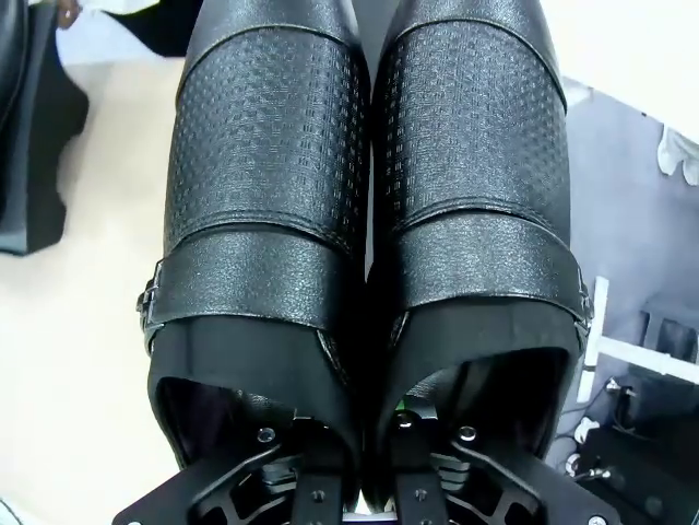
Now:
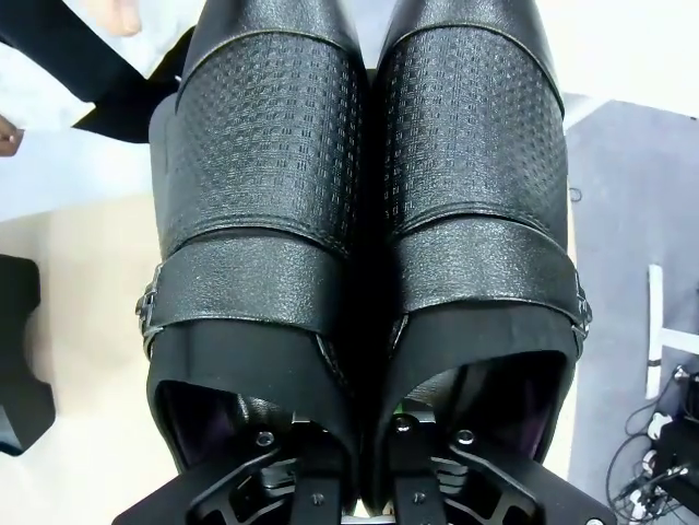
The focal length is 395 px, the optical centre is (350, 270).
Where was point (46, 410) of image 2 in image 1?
[54, 226]
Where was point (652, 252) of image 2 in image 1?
[601, 263]
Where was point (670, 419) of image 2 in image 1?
[597, 425]
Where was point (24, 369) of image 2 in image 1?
[51, 181]
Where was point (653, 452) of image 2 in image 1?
[577, 455]
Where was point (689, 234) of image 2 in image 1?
[640, 259]
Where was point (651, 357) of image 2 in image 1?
[587, 362]
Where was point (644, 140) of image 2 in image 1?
[612, 166]
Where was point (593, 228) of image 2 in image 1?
hidden
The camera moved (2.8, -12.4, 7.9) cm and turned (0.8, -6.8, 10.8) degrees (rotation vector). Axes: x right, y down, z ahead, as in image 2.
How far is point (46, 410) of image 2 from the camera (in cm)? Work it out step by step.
In image 1: (54, 226)
Lens distortion: too large to triangulate
Estimated depth ~ 29.1 cm
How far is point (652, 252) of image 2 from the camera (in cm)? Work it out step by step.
In image 1: (601, 263)
Lens distortion: too large to triangulate
Estimated depth ~ 103.3 cm
